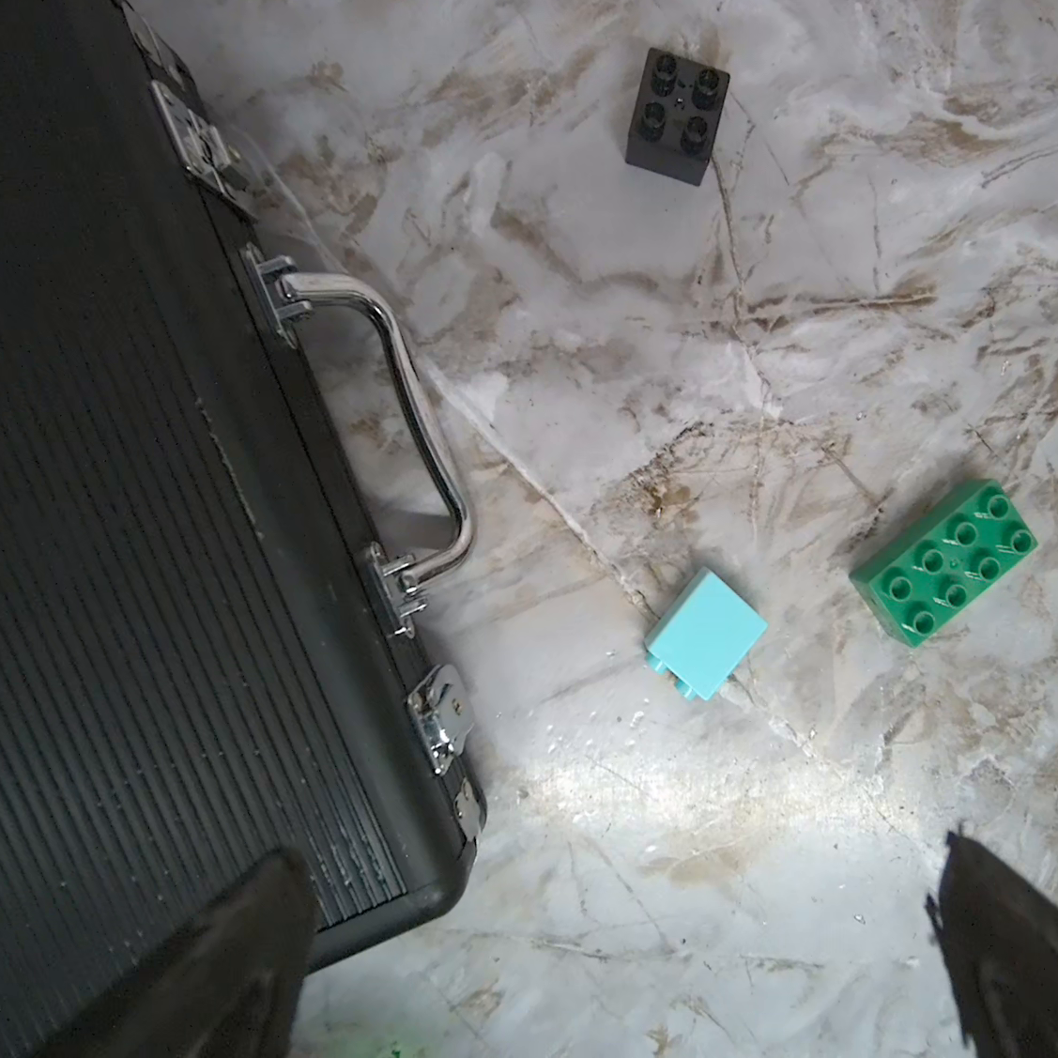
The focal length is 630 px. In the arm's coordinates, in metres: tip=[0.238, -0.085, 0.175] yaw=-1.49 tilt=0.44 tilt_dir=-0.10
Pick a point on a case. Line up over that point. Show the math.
Case: pixel (26, 467)
Spot straight below the gripper: (590, 634)
Error right in the image ~ -0.167 m
Error up in the image ~ 0.063 m
Image right, in the arm's axes = (cos(yaw), sin(yaw)) = (cos(-1.49), sin(-1.49)) = (0.081, -0.997)
Image up, in the arm's axes = (-sin(yaw), cos(yaw)) = (0.997, 0.081)
Move = error right * image right + error up * image up = -0.167 * (0.081, -0.997) + 0.063 * (0.997, 0.081) = (0.049, 0.172) m
Goal = tip + move = (0.238, -0.085) + (0.049, 0.172) = (0.287, 0.087) m
Distance to move = sqrt(0.049**2 + 0.172**2) = 0.179 m
Lined up before moving (within 0.02 m)? 0.179 >= 0.02, so no
